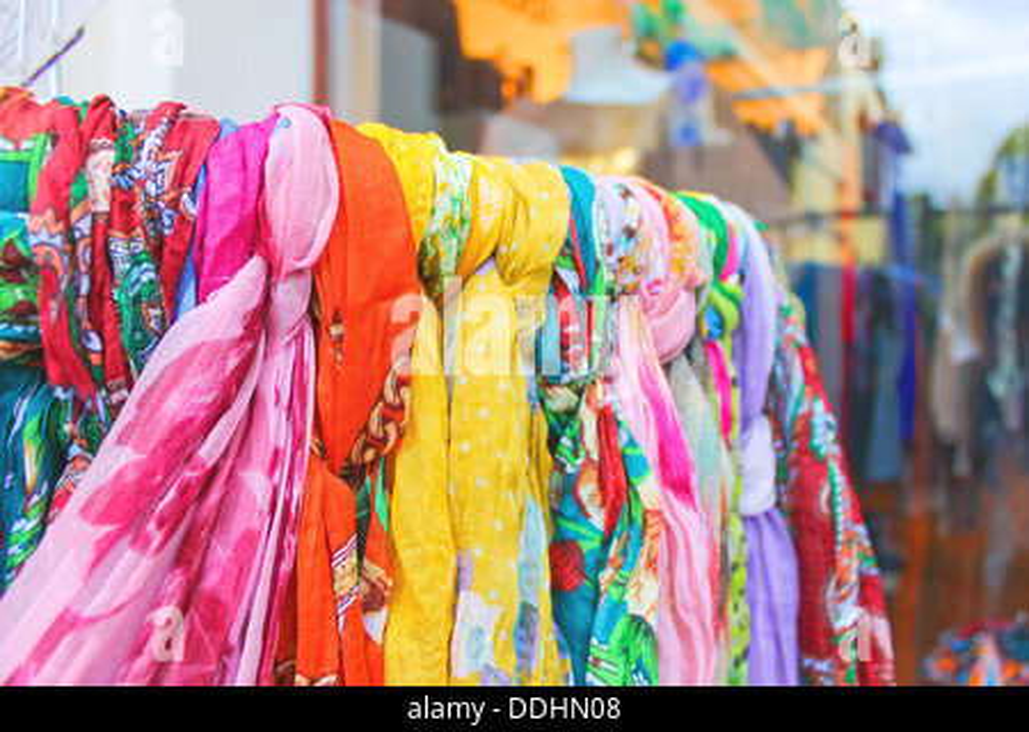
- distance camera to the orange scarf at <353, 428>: 76.0 cm
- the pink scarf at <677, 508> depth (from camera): 92.2 cm
